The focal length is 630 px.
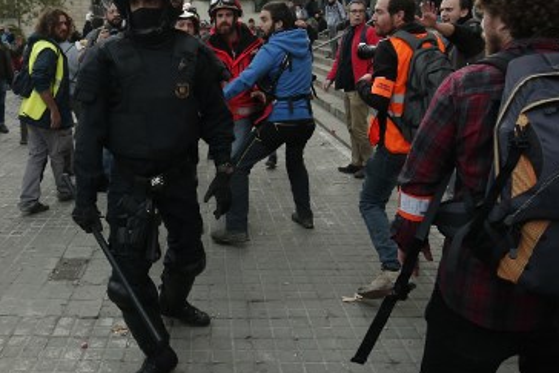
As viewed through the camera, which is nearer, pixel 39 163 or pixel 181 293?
pixel 181 293

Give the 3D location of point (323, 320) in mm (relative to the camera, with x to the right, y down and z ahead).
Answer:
(254, 842, 4277)

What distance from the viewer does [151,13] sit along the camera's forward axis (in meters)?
3.12

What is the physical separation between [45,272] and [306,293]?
6.59ft

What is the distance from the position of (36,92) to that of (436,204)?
15.9ft

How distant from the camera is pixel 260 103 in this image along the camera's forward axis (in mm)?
5584

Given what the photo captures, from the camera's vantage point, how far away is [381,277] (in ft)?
15.0

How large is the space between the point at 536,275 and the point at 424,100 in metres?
2.11

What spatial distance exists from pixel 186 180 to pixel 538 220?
1882 mm

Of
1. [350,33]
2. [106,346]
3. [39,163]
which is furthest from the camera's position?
[350,33]

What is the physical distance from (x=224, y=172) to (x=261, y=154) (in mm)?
1972

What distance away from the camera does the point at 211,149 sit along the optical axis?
3578 millimetres

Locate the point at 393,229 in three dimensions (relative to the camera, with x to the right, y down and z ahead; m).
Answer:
(0.40, 0.15, 2.41)

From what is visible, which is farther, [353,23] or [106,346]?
[353,23]

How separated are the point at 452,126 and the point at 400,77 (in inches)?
80.2

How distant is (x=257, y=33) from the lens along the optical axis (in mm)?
7301

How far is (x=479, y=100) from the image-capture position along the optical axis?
2086mm

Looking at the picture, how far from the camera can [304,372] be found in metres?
3.64

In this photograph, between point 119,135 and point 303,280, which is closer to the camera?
point 119,135

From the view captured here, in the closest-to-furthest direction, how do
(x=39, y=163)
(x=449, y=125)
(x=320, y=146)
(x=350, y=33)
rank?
(x=449, y=125), (x=39, y=163), (x=350, y=33), (x=320, y=146)

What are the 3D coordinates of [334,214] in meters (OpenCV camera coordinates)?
(0.52, 0.26, 6.63)

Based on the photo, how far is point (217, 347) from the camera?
385 cm

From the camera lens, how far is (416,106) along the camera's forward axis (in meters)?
3.99
